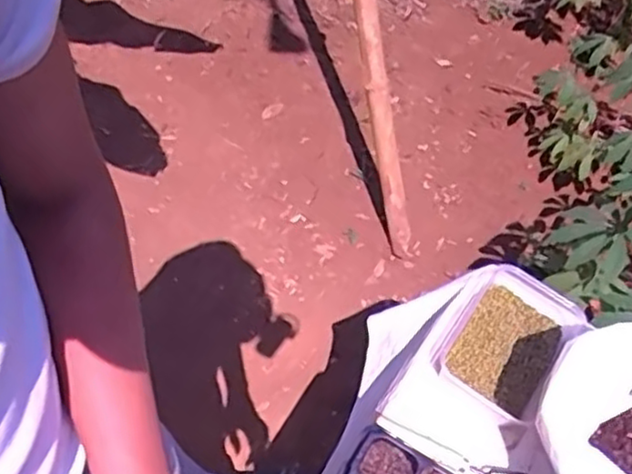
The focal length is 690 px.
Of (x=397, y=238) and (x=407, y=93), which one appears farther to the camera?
(x=407, y=93)

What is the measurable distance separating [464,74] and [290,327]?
48.98 inches

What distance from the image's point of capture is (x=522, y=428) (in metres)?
0.710

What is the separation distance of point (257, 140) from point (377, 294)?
0.639m

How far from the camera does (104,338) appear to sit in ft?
1.483

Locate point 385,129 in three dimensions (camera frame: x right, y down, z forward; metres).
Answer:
(0.168, -0.259, 1.686)

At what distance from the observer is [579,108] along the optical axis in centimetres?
196.3

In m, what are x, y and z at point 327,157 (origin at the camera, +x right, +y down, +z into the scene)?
(0.033, -0.230, 2.026)

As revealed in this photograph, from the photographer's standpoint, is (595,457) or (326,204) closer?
(595,457)

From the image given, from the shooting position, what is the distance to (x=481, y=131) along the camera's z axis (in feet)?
7.181

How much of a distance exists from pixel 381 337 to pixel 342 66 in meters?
1.607

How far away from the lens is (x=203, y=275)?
68.38 inches

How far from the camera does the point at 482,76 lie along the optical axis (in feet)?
7.816

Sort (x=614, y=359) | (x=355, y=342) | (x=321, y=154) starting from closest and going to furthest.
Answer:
(x=614, y=359), (x=355, y=342), (x=321, y=154)

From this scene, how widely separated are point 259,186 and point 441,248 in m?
0.533

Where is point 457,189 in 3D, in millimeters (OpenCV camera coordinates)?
(406, -135, 1998)

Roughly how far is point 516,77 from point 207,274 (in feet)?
4.167

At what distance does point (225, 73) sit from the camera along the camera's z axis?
226.9 centimetres

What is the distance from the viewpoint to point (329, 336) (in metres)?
1.616

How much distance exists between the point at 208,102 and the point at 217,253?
1.956 ft

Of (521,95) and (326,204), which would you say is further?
(521,95)

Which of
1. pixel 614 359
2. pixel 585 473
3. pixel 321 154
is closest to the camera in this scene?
pixel 585 473

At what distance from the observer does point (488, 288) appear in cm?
81.5
